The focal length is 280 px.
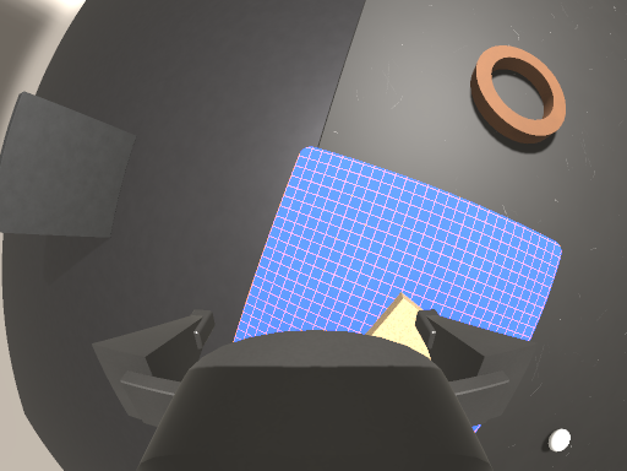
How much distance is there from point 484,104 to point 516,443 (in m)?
0.378

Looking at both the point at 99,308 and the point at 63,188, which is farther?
the point at 99,308

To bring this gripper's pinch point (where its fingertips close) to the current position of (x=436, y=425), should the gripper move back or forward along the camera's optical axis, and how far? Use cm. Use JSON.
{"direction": "back", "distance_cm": 9.0}

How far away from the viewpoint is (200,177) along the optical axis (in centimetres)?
105.9

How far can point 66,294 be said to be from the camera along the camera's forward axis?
1.360 m

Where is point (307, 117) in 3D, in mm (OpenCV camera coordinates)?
(-20, -436, 951)

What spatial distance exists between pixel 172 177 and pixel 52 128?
2.062ft

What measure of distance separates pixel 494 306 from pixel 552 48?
13.11 inches

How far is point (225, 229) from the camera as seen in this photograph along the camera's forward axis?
101.6 cm

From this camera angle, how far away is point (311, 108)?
3.115 feet

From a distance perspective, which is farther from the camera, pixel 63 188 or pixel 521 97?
pixel 63 188

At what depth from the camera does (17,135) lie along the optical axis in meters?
0.565

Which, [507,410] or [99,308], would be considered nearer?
[507,410]

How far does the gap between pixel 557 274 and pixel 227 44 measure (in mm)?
1463

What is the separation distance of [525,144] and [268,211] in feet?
2.791

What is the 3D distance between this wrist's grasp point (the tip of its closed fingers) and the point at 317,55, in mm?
1130

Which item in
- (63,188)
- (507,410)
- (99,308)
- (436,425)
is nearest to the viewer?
(436,425)

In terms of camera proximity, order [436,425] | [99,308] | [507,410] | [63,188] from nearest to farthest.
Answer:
[436,425], [507,410], [63,188], [99,308]

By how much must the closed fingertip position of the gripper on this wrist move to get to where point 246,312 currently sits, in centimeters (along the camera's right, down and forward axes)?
(-7.1, 4.1, 15.6)

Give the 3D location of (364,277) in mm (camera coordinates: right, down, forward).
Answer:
(47, 39, 250)

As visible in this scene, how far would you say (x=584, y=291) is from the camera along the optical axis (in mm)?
188

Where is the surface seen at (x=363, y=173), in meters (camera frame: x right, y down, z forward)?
(0.047, -0.059, 0.253)

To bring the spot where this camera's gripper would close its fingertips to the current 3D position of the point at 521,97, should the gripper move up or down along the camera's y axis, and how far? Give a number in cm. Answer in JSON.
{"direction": "up", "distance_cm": 18.9}

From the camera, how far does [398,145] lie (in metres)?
0.246

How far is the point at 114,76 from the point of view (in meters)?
1.319

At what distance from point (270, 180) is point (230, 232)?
24.5 centimetres

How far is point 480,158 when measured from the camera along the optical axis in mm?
225
